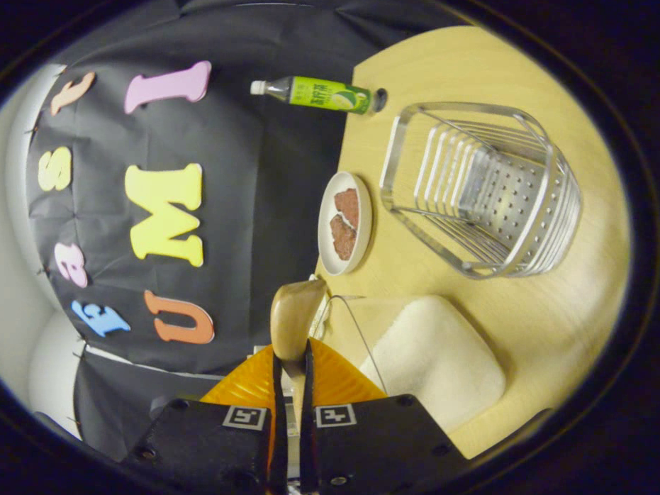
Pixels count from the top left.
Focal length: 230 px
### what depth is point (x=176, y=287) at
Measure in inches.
27.2 in

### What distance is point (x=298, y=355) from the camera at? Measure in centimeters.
11.6 cm

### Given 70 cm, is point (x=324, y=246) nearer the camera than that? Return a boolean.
true

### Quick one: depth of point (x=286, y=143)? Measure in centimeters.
55.9 cm

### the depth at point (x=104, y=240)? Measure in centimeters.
55.1 cm

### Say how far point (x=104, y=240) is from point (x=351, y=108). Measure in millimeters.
965 mm

